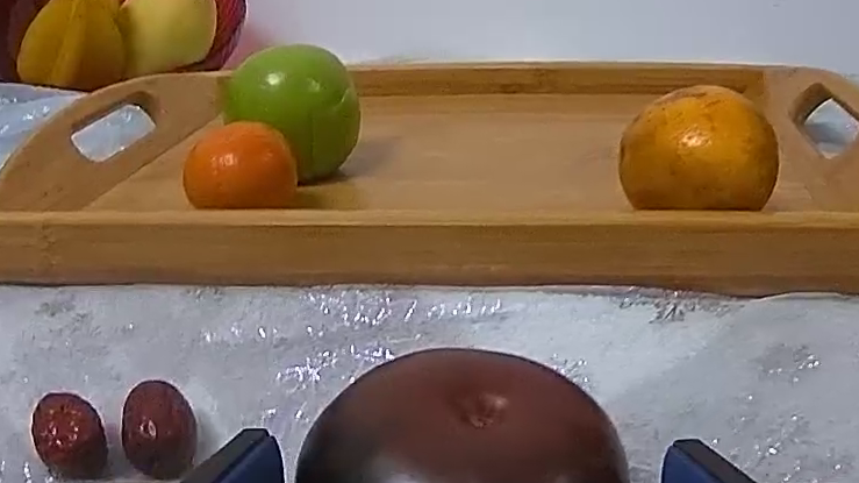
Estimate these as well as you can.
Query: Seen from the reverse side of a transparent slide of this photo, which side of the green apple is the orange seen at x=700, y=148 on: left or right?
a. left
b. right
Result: a
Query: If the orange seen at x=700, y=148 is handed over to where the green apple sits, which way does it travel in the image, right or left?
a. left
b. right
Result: a
